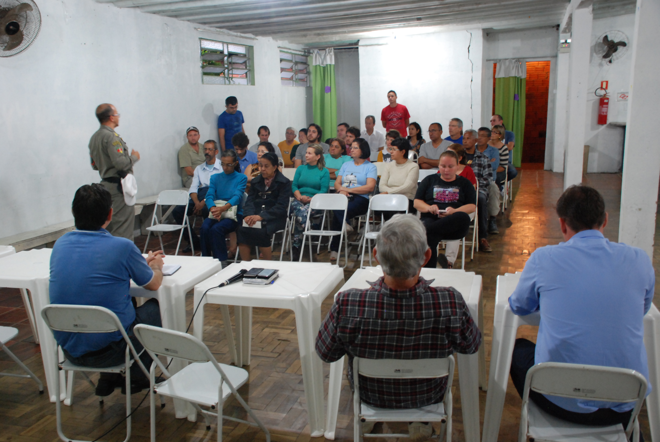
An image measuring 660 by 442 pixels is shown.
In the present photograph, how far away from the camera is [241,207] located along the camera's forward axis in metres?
5.16

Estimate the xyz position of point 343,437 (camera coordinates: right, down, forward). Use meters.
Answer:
(0.06, 1.02, 2.34)

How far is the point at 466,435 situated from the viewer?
2.16 metres

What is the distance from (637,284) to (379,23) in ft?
25.8

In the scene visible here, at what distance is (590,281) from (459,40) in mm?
9323

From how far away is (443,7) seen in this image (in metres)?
7.49

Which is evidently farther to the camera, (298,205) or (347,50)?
(347,50)

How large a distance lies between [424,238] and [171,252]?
4.44m

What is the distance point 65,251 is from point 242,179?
2.88m

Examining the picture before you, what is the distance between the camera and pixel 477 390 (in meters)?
2.11

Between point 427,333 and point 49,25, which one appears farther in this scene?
point 49,25

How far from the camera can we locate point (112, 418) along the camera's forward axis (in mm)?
2547

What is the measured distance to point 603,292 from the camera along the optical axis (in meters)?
1.69

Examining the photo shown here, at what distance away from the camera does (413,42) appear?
10258 millimetres

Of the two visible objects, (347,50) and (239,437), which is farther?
(347,50)

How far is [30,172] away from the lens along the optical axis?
5.27 meters

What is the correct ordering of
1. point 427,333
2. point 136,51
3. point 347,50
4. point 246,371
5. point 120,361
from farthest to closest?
point 347,50, point 136,51, point 246,371, point 120,361, point 427,333

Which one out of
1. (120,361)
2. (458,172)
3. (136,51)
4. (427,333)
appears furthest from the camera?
(136,51)

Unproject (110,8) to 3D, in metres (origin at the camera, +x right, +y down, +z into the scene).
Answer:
(-2.75, -2.65, 6.20)

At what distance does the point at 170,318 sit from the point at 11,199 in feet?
12.0

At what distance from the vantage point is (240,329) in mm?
3016

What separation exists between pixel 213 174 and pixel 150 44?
274 centimetres

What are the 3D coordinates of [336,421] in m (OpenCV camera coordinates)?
(0.03, 0.98, 2.42)
